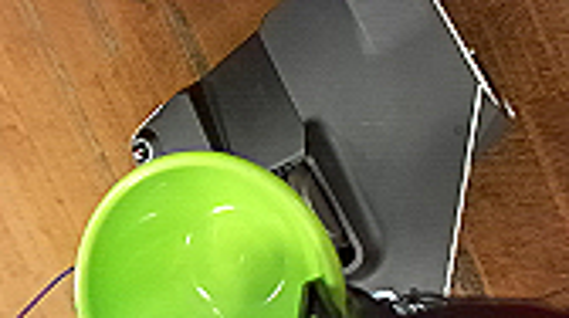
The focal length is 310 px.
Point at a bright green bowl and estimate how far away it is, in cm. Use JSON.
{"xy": [204, 245], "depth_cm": 15.9}
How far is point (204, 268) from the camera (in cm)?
15.9
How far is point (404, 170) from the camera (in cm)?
40.0
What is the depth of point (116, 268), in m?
0.144
